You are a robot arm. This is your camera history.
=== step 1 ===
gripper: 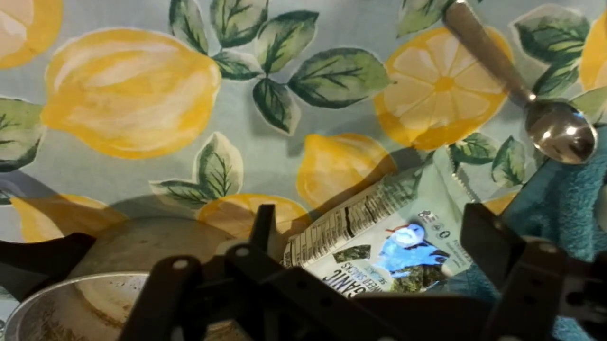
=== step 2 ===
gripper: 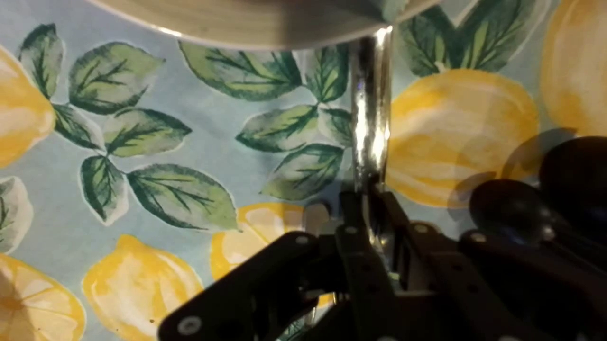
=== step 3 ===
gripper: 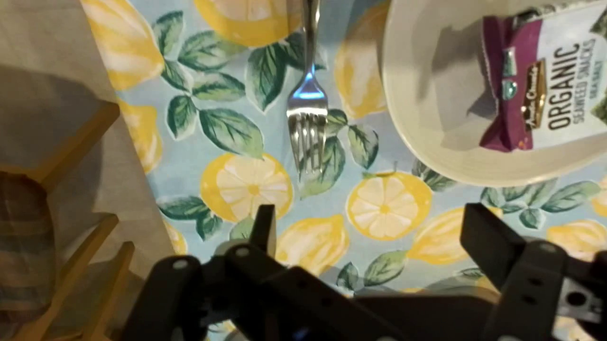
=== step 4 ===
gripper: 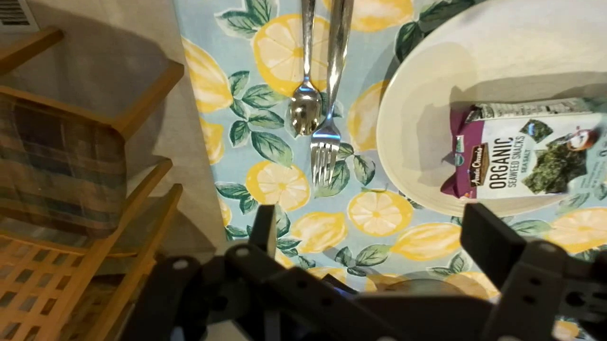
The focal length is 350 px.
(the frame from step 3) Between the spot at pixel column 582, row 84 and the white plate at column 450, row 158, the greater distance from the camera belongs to the white plate at column 450, row 158.
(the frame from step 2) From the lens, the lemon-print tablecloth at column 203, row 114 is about 15.0 cm away.
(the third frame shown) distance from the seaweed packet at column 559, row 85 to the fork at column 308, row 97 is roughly 15.3 cm
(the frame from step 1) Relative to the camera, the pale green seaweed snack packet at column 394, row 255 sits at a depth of 21.2 cm.
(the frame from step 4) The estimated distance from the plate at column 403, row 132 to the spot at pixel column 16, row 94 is 85.6 cm.
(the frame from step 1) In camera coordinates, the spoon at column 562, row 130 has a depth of 20.2 cm.
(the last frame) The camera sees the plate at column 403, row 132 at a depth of 32.5 cm.
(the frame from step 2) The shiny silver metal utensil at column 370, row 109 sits 14.9 cm from the camera.
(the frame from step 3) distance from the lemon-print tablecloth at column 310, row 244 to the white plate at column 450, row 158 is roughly 14.4 cm
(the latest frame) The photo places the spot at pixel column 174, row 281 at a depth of 9.9 cm.
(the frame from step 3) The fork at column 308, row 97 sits 24.1 cm from the camera.
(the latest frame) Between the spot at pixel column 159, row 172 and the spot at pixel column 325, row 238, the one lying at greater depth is the spot at pixel column 159, row 172.
